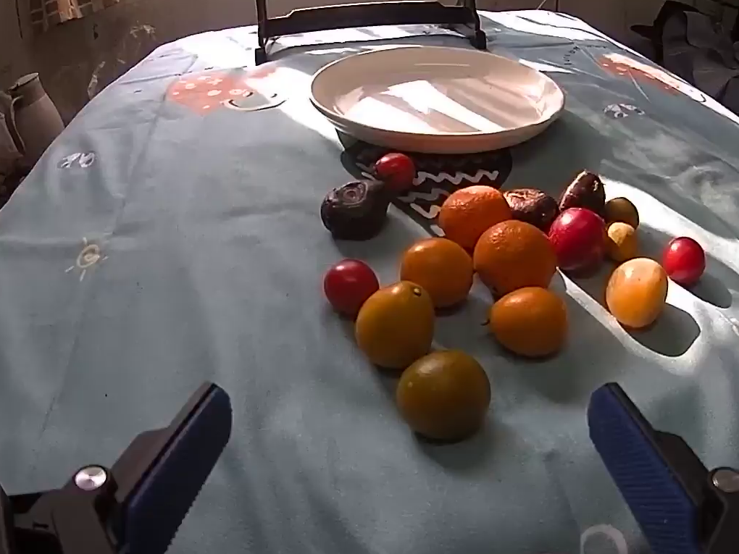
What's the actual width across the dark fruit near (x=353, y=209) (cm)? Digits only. 4.3
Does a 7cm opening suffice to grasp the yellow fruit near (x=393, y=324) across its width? yep
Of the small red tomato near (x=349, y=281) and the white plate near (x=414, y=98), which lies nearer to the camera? small red tomato
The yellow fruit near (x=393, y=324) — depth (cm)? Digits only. 20.0
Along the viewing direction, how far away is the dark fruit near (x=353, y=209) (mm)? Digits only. 282
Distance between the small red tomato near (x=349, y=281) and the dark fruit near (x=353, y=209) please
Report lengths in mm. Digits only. 66
